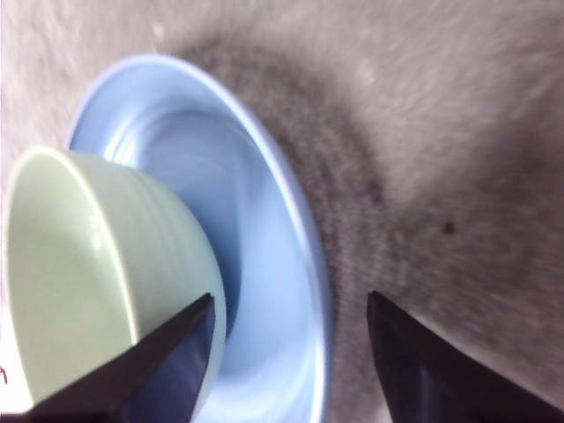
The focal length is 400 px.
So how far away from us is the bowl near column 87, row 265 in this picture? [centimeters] 20.6 cm.
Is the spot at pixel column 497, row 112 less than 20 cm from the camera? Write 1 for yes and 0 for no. 1
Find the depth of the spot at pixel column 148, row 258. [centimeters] 12.5 cm.
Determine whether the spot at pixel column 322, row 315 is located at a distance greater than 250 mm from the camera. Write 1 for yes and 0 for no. 0
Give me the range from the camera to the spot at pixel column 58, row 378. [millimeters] 185 mm.
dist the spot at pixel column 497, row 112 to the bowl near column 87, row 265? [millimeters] 195 mm.
